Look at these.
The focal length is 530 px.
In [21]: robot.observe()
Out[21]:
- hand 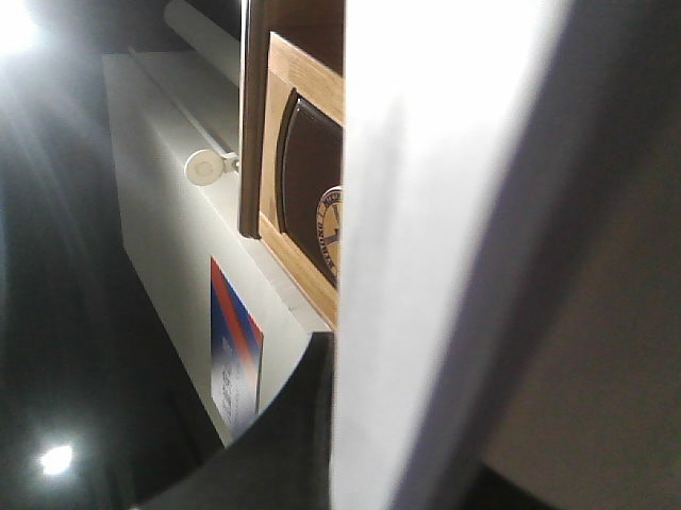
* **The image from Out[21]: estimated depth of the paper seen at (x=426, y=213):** 2.1 inches
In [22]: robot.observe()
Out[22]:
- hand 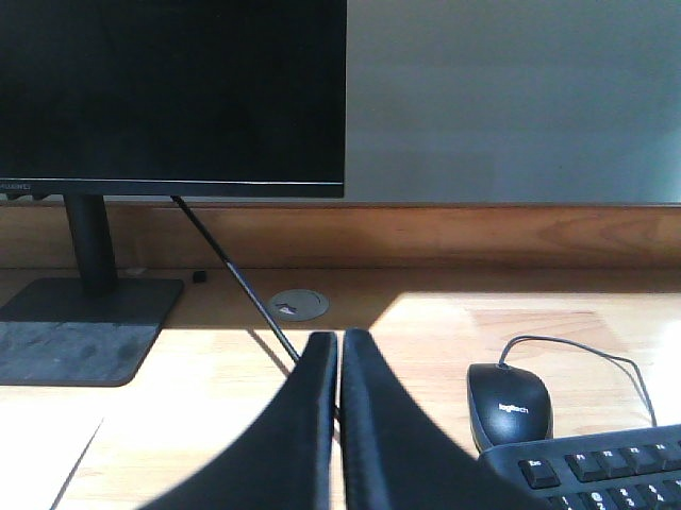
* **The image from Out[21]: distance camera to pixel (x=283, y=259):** 42.5 inches
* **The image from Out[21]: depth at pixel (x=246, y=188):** 43.4 inches
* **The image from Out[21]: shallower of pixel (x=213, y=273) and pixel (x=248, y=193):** pixel (x=248, y=193)
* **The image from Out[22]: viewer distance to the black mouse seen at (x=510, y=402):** 15.8 inches
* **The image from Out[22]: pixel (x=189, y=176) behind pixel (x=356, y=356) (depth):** 13.1 inches
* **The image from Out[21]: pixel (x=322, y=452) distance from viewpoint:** 2.8 inches
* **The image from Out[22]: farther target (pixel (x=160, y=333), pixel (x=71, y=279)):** pixel (x=71, y=279)
